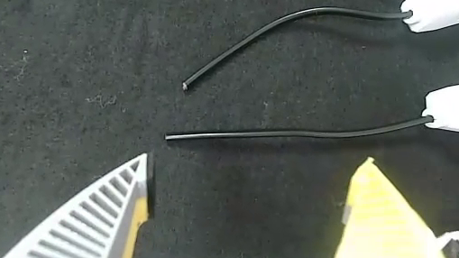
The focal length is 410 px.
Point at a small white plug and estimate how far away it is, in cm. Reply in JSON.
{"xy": [449, 103], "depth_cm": 19.4}
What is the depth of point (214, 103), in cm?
20.1
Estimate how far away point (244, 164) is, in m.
0.20
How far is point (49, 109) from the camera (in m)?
0.19
